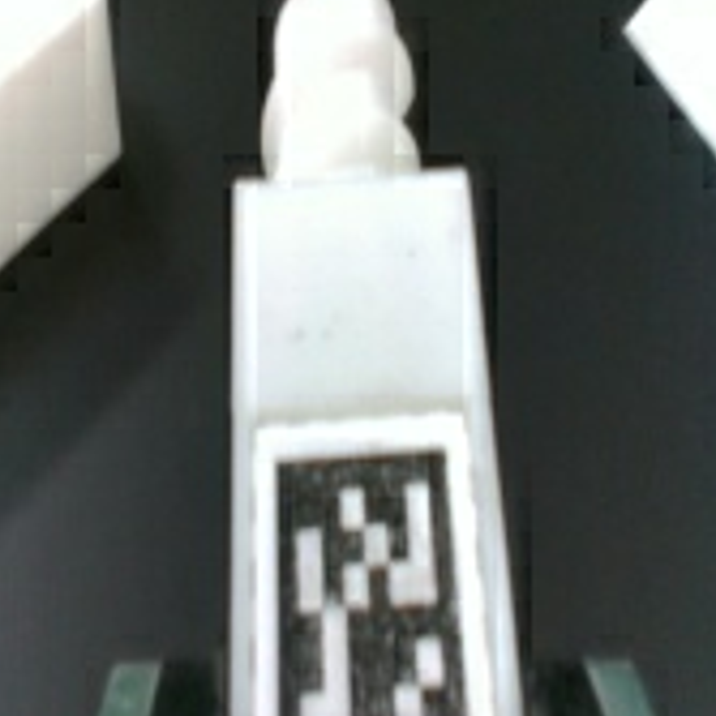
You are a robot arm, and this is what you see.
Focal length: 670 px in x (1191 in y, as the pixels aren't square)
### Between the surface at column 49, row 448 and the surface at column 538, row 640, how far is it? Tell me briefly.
Looks like 11.4 centimetres.

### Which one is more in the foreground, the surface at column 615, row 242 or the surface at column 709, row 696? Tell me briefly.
It's the surface at column 709, row 696.

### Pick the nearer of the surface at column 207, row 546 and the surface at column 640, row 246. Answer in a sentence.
The surface at column 207, row 546 is closer to the camera.

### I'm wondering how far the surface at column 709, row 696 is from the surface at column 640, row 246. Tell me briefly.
It's about 7.3 centimetres.

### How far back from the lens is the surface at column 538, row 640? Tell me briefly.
It's roughly 15.7 centimetres from the lens.

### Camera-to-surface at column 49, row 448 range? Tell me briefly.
The surface at column 49, row 448 sits about 15.3 centimetres away.

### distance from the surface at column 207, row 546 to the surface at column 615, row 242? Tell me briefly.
I'd say 12.4 centimetres.

